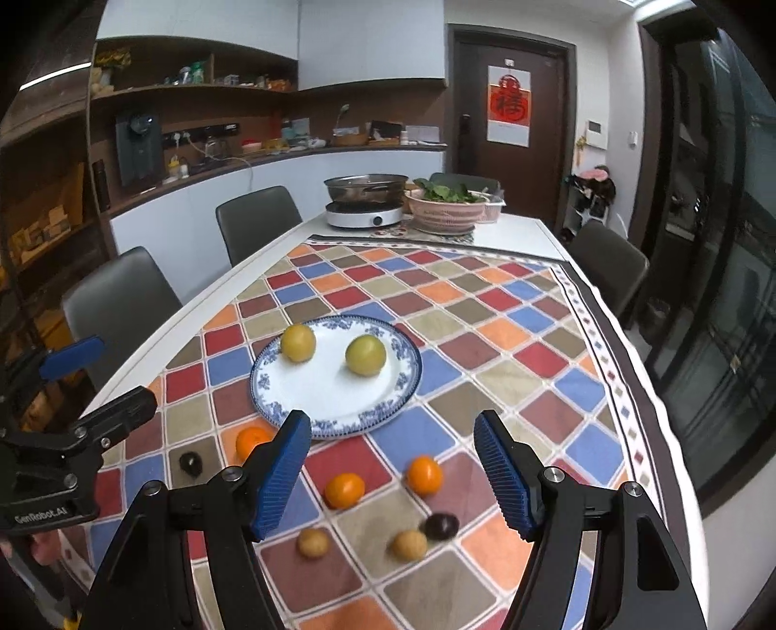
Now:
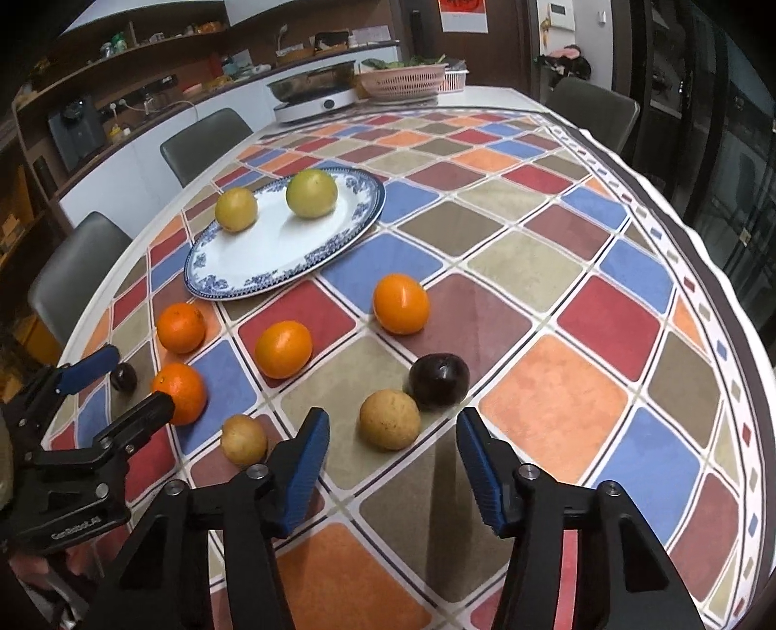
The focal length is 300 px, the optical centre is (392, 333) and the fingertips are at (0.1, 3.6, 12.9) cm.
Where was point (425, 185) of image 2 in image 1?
[452, 359]
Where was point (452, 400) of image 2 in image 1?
[447, 538]
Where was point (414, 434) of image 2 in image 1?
[423, 553]
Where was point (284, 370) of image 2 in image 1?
[343, 504]
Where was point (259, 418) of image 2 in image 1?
[321, 528]
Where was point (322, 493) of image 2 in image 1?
[362, 579]
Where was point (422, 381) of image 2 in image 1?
[432, 526]
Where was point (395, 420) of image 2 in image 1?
[415, 547]
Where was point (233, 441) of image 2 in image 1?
[311, 544]
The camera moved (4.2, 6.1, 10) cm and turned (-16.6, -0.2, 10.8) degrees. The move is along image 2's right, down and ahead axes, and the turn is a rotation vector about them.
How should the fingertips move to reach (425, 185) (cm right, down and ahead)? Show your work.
In image 1: (452, 359)
Lens distortion: too large to triangulate
Depth by eye ≈ 28.3 cm
Right of the camera ≈ 3.4 cm
Down from the camera ≈ -15.4 cm
Offset = (right, down, depth) − fingertips = (3.4, -15.4, 28.3) − (0.1, 3.6, 12.9) = (3.3, -19.0, 15.4) cm
Between the fingers? no
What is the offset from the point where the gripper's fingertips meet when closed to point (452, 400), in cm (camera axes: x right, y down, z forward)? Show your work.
In image 1: (447, 538)
Lens distortion: too large to triangulate
Depth by eye ≈ 13.4 cm
Right of the camera ≈ 2.8 cm
Down from the camera ≈ 3.1 cm
Offset = (right, down, depth) − fingertips = (2.8, 3.1, 13.4) − (0.1, 3.6, 12.9) = (2.7, -0.5, 0.5) cm
Between the fingers? maybe
